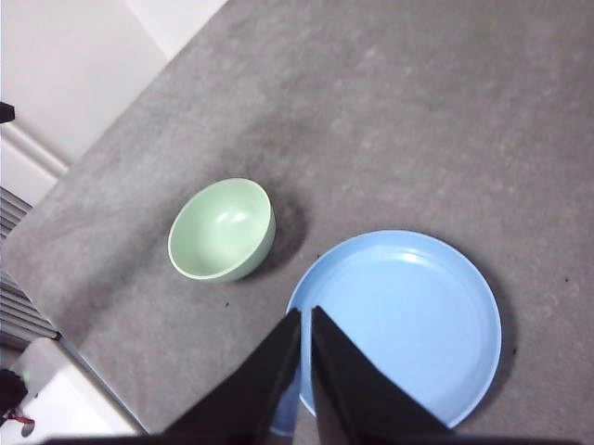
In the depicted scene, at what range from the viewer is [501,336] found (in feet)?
1.215

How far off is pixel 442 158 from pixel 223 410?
0.464 meters

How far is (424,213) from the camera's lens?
1.507 ft

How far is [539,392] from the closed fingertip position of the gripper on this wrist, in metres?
0.306

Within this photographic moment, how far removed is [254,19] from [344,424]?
2.835 feet

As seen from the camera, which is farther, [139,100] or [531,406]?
[139,100]

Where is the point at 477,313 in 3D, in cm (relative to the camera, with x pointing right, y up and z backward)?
(15.6, -8.4, -38.0)

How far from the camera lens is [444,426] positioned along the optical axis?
69 mm

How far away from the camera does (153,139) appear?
0.724m

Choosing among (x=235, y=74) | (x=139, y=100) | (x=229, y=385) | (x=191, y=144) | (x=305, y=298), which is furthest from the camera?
(x=139, y=100)

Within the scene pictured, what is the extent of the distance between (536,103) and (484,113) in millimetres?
55

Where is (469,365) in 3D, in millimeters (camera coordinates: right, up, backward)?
(142, -125, -364)

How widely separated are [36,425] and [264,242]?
35.5cm

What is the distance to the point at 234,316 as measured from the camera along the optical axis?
0.478 meters

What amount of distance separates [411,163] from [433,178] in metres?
0.036

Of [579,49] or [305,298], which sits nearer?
[305,298]

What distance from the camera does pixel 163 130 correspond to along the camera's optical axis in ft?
2.392

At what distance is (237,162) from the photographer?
0.618 meters

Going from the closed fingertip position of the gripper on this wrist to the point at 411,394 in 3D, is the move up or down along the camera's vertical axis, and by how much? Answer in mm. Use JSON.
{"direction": "down", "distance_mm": 122}

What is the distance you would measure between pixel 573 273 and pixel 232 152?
1.505ft

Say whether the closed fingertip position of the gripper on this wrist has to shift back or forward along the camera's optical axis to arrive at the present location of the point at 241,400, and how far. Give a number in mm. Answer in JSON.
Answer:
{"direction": "back", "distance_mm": 48}

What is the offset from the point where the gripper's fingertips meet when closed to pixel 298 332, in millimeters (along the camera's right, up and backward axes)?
(-3, 1, 16)

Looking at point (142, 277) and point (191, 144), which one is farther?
point (191, 144)

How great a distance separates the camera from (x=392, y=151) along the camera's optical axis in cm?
52.1

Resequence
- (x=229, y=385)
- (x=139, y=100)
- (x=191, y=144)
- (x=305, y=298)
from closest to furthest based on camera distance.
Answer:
(x=229, y=385)
(x=305, y=298)
(x=191, y=144)
(x=139, y=100)

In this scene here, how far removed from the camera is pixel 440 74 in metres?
0.560

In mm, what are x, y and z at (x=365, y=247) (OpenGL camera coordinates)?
(65, -28, -446)
